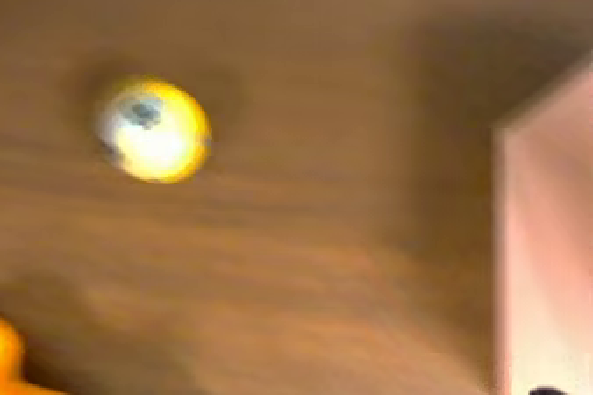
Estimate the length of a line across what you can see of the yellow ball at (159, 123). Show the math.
True span ≈ 5.7 cm
Edges: (129, 174), (180, 89)
Span in the image = √((180 − 129)² + (174 − 89)²) = 99 px
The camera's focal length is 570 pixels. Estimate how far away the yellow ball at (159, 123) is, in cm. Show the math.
Distance = focal length × true span ÷ span in the image = 570 × 5.7 ÷ 99 = 32.8 cm
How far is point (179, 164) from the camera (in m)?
0.34
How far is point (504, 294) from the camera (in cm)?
37.1
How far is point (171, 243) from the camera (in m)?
0.36
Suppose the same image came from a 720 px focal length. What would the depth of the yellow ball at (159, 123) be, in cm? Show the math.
Distance = focal length × true span ÷ span in the image = 720 × 5.7 ÷ 99 = 41.5 cm
